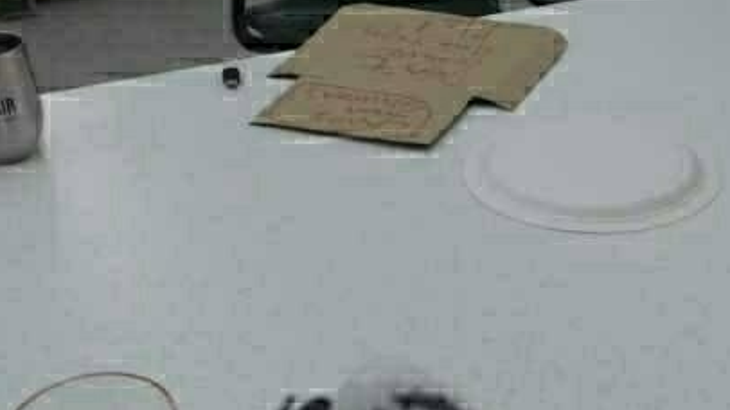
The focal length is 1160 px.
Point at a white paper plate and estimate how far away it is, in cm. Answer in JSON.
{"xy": [583, 175], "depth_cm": 97.0}
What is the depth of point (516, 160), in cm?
99.6
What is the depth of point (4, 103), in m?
1.01
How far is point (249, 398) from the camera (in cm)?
74.8
